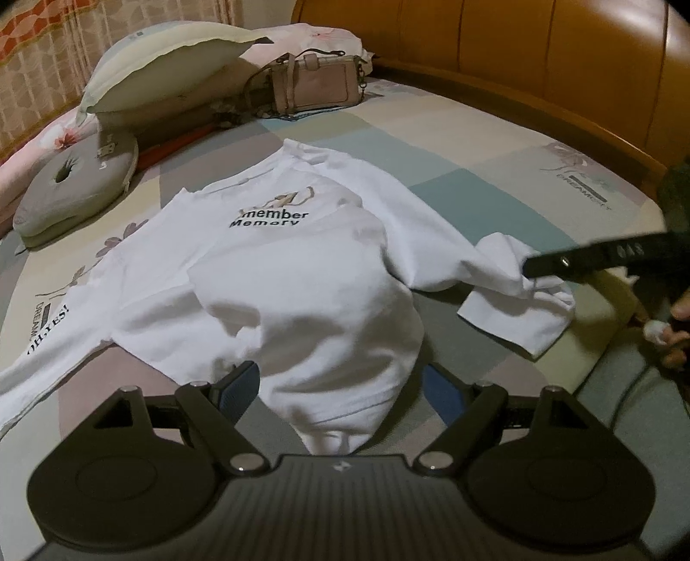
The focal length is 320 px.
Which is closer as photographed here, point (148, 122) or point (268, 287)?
point (268, 287)

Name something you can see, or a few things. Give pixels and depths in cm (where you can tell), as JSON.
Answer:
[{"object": "grey ring cushion", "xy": [73, 182]}, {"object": "pink handbag", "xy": [318, 85], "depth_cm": 64.0}, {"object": "wooden headboard", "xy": [559, 64], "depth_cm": 41.9}, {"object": "bed", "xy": [475, 142], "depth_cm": 49.5}, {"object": "white long-sleeved shirt", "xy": [277, 276], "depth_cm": 18.1}]

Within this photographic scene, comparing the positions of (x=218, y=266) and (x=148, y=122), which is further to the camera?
(x=148, y=122)

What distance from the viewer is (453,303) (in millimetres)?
272

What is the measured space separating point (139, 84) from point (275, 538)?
734 mm

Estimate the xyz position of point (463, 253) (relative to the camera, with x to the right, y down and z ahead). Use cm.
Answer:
(10.0, -3.0, 24.9)

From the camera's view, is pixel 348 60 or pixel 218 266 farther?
pixel 348 60

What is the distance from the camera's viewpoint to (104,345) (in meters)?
0.263

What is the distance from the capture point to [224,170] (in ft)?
1.607

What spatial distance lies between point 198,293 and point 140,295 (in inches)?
6.16

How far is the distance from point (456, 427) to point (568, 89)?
0.720 m

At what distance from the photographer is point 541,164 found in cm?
43.2

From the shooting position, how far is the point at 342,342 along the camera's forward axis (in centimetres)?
17.0

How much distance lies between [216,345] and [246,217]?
11.2 cm

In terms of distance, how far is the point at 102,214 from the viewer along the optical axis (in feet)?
1.519

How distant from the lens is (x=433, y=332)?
0.255 meters

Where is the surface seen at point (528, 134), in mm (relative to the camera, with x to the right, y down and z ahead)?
(387, -323, 528)

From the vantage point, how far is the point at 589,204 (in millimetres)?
349
